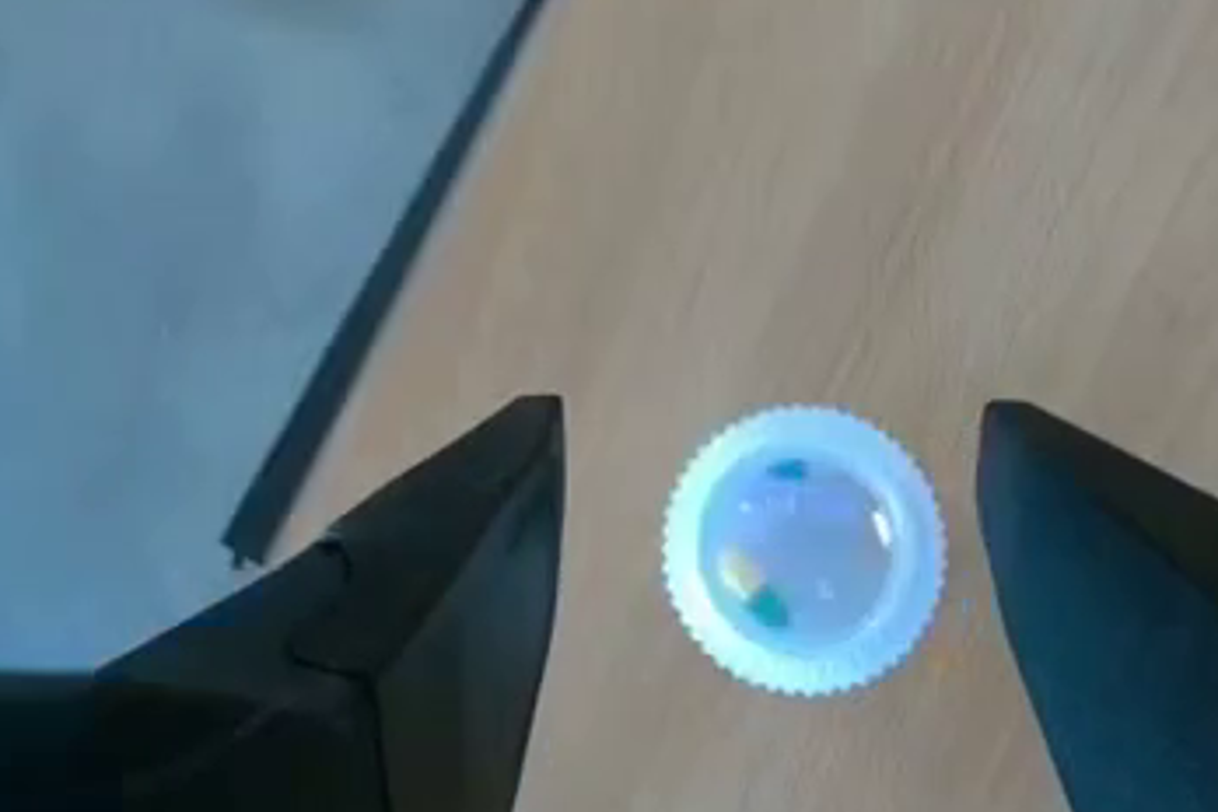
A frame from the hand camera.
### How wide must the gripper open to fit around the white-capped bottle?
45 millimeters

